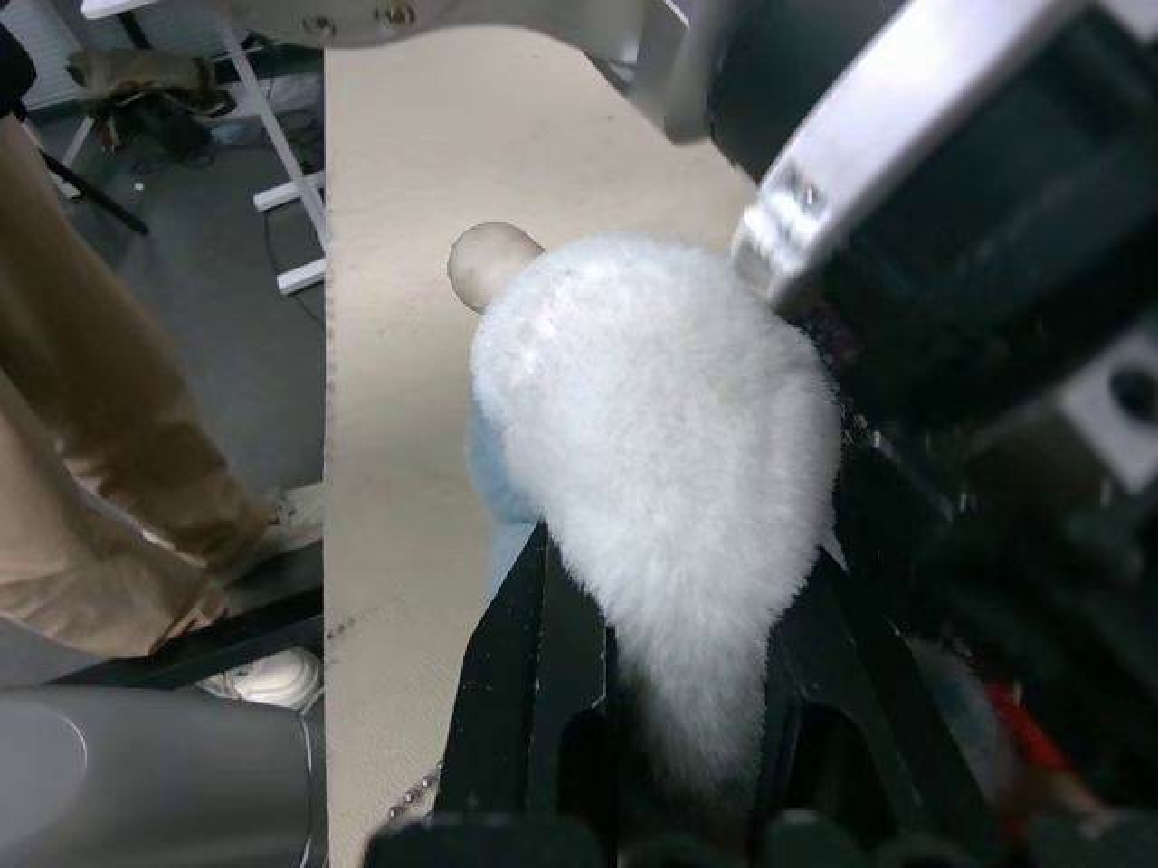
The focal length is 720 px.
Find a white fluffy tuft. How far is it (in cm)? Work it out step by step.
Position in the image: (663, 472)
Edge pixels: (566, 560), (838, 428)
Size in the image = √((838 - 566)² + (560 - 428)²) = 302 px
Physical size ≈ 2.9 cm
Distance = focal length · physical size / size in the image = 720 · 2.9 / 302 = 6.9 cm
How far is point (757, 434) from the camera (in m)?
0.064
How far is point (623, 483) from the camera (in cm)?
6.4
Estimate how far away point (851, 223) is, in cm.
6.3
